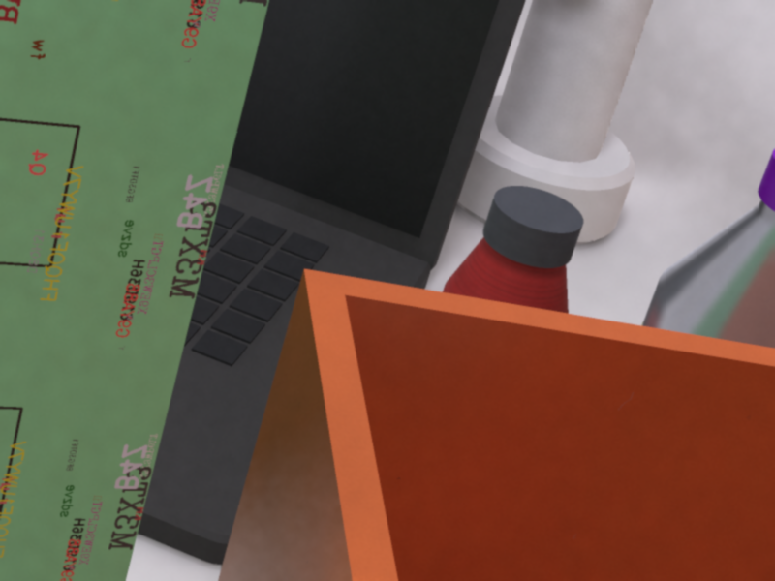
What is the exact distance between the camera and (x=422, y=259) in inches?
32.47

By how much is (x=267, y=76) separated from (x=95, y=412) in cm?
48.6

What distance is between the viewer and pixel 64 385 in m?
0.341

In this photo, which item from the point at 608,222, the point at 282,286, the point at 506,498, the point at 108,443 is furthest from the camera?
the point at 608,222

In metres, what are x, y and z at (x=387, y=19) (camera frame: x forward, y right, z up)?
(0.801, 0.000, 0.109)

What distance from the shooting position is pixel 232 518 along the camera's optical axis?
0.639m

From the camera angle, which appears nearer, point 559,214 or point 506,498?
point 506,498

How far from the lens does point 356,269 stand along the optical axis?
0.803 metres

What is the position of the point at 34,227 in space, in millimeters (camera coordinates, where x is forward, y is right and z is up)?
(323, -57, 10)

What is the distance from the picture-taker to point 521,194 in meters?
0.646

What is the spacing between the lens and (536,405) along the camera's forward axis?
0.478 metres

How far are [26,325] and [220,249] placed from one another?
1.494ft

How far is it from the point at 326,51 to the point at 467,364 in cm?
36.3

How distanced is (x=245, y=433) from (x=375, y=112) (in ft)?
0.601

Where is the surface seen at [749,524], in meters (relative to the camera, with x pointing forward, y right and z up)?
(0.504, 0.091, -0.059)

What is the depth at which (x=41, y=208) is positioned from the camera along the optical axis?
1.054 ft

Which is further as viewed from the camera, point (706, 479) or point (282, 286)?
point (282, 286)

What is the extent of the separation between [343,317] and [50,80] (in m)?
0.149

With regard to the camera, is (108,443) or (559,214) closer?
(108,443)

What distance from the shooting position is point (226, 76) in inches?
12.53

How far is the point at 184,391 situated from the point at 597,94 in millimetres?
273

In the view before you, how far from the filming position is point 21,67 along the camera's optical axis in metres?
0.307

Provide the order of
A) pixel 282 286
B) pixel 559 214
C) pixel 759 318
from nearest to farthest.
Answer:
pixel 759 318 < pixel 559 214 < pixel 282 286
